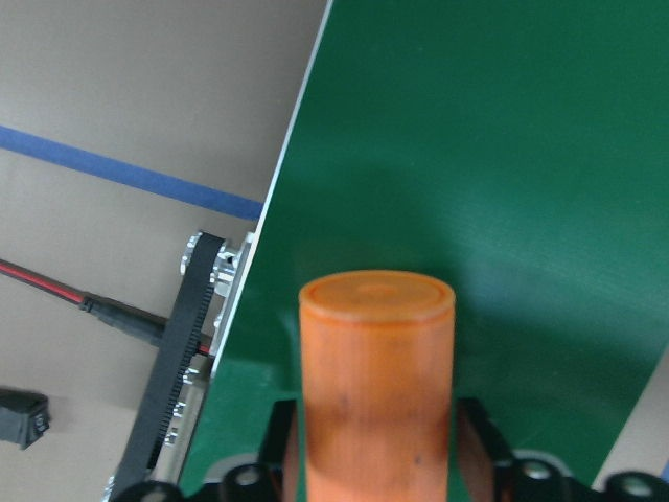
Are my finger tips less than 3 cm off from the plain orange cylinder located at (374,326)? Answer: no
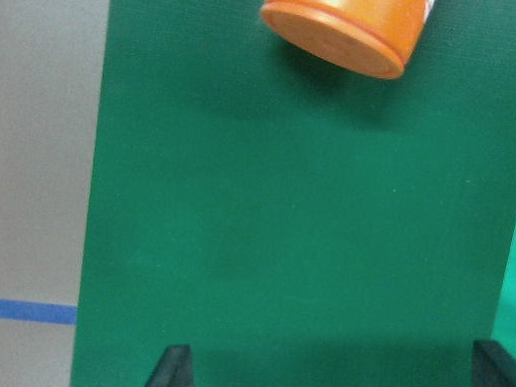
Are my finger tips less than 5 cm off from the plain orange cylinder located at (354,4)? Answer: no
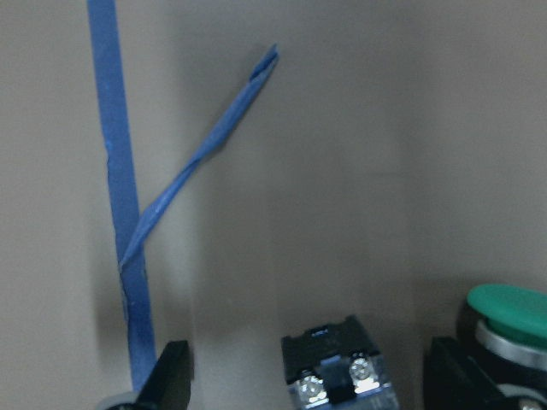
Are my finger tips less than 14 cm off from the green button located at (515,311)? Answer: yes
